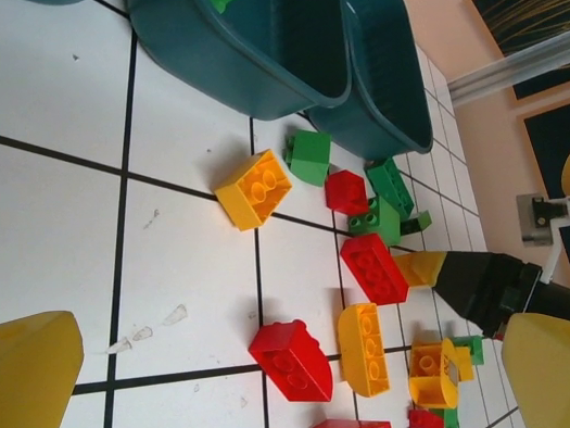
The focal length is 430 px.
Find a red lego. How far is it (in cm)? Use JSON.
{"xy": [283, 349], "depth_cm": 23.8}
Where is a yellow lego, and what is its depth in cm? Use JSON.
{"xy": [252, 191], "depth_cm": 26.6}
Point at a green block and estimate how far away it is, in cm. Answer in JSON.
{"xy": [380, 221], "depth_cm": 37.3}
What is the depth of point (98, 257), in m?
0.199
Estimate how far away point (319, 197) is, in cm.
36.6
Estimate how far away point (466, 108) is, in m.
0.894
